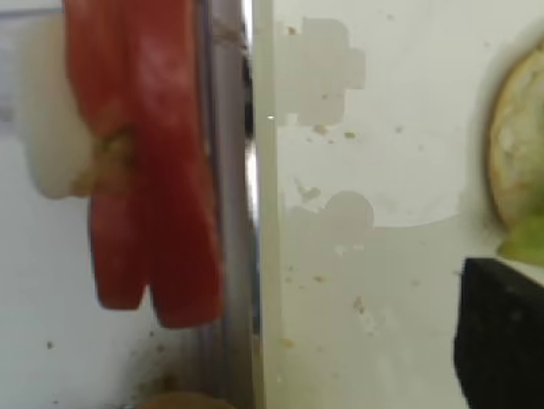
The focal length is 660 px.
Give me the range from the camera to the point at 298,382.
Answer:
0.231 m.
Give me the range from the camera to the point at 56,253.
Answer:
0.205 m.
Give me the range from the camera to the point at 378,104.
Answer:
0.196 m.
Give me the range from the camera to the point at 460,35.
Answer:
0.191 m.
